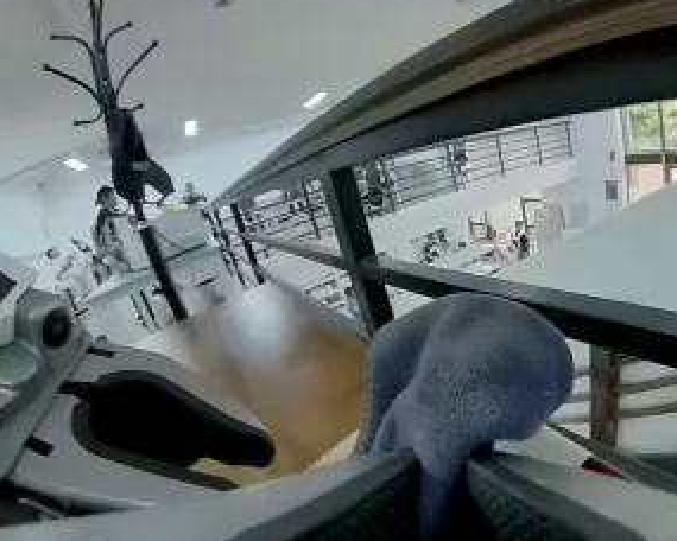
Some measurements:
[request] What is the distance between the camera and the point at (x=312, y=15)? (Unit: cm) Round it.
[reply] The camera is 466 centimetres from the point at (x=312, y=15).
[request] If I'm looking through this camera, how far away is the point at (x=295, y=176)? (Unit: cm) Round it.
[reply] About 70 centimetres.
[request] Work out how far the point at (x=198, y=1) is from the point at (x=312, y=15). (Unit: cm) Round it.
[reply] They're about 157 centimetres apart.
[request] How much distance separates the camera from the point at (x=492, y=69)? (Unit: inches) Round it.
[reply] I'd say 7 inches.
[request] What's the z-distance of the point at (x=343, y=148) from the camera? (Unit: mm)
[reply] 450 millimetres from the camera.
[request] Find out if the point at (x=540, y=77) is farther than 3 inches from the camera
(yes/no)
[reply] Yes
